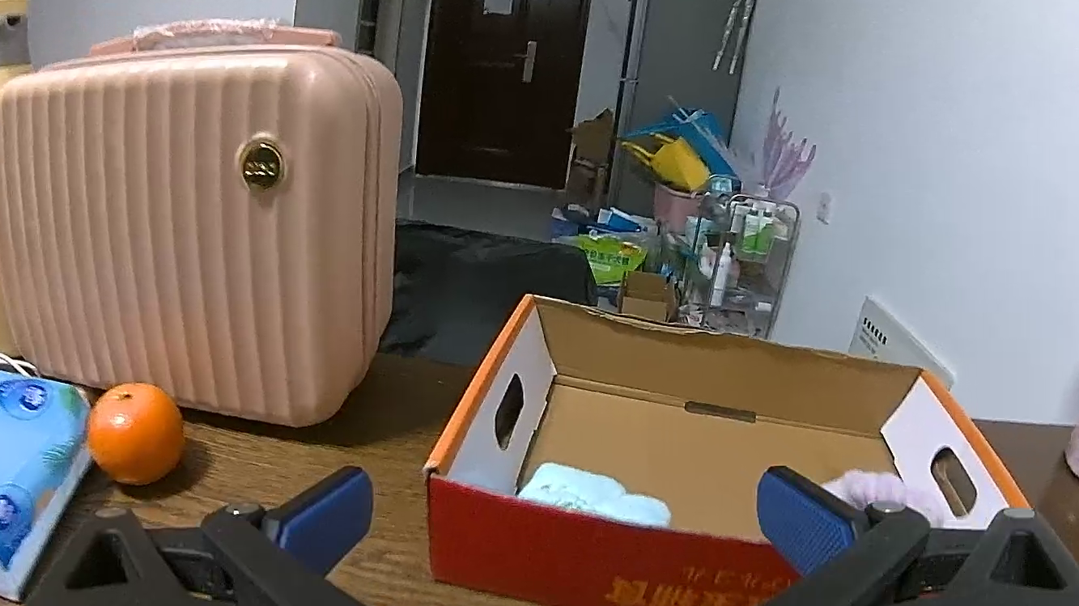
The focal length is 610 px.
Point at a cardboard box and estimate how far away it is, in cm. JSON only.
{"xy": [684, 417], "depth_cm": 46.0}
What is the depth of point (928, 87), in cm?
113.5
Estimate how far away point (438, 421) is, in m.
0.410
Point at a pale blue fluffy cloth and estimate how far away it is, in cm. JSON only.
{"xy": [558, 485], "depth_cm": 30.8}
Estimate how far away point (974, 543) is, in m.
0.083
